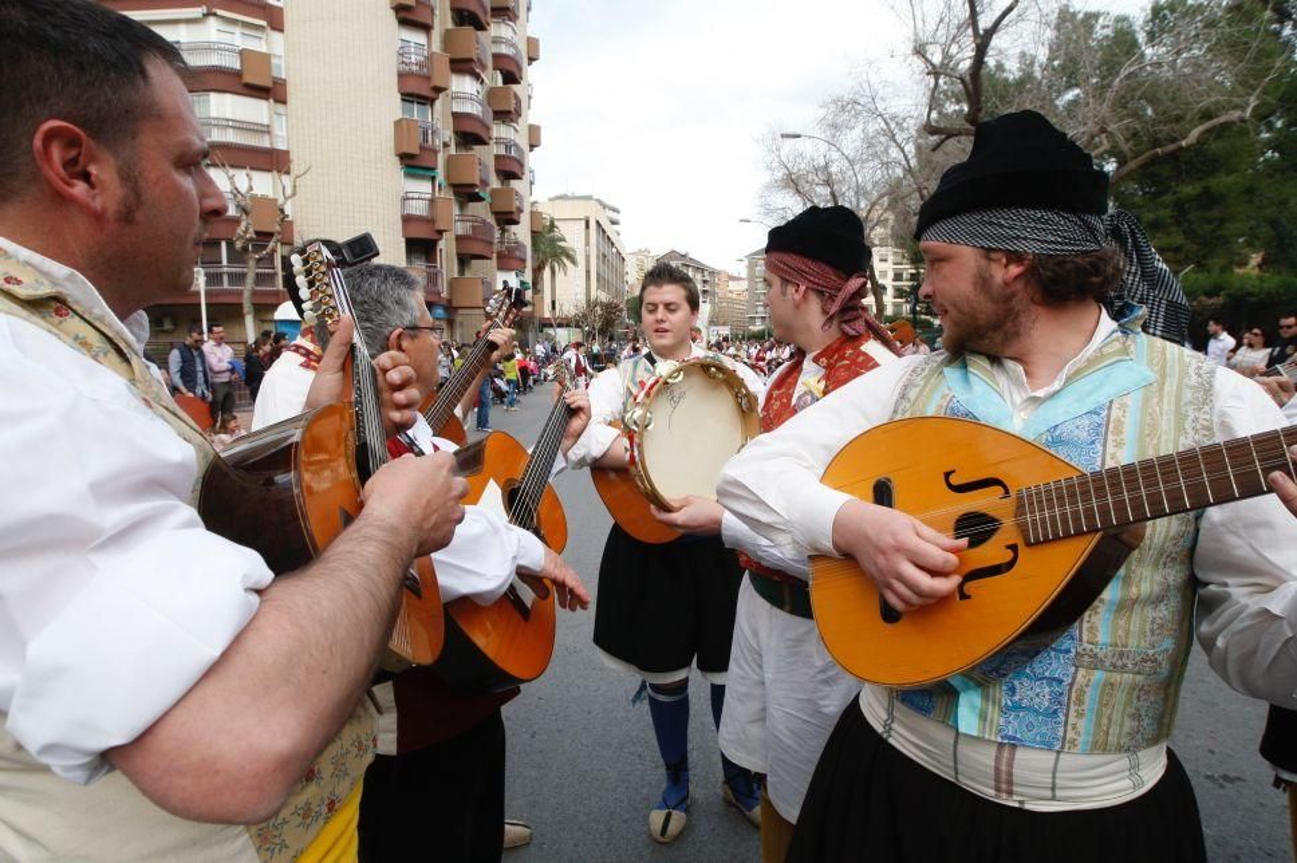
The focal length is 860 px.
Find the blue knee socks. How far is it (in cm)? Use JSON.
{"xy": [671, 740], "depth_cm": 238.3}
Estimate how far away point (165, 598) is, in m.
0.756
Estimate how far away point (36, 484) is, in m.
0.728
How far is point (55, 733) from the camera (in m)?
0.734
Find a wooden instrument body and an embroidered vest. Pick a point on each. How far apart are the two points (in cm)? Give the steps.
Wooden instrument body: pixel (988, 567), depth ≈ 119.1 cm
Embroidered vest: pixel (1143, 594), depth ≈ 115.7 cm
Offset across the image ≈ 19.8 cm
Depth offset = 119.1 − 115.7 = 3.4 cm
Total distance = √(offset across the image² + depth offset²) = √(19.8² + 3.4²) = 20.1 cm
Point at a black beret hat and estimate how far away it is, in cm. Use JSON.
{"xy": [1018, 173], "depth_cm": 125.2}
